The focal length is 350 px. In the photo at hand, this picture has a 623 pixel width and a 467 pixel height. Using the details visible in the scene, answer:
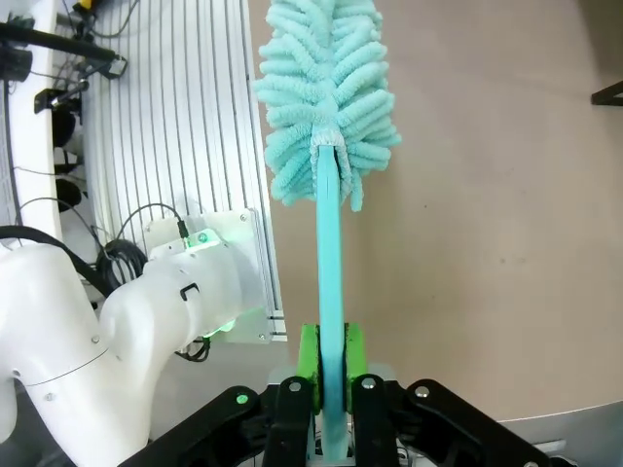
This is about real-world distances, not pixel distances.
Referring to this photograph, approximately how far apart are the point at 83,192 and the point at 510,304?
828mm

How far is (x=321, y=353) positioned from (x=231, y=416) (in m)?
0.04

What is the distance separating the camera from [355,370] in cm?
11.4

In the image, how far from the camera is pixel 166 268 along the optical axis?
0.46m

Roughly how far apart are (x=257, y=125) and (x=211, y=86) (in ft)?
0.39

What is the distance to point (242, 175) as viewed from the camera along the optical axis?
0.56 m

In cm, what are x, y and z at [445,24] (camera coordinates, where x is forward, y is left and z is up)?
(31.6, -15.0, 23.9)

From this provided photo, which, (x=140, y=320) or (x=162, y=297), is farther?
(x=162, y=297)

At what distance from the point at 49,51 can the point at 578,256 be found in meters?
1.01

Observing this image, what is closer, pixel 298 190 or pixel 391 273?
pixel 298 190

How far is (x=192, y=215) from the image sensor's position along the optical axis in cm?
60.6

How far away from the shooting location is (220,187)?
580 mm

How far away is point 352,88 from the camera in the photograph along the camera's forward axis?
0.13 meters

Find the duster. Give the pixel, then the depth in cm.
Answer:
[326, 88], 13.4 cm

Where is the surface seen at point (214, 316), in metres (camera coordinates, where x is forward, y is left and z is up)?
(0.491, 0.138, -0.110)

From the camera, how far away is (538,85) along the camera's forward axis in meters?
0.30

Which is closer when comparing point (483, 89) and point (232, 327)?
point (483, 89)

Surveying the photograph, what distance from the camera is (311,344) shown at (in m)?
0.13
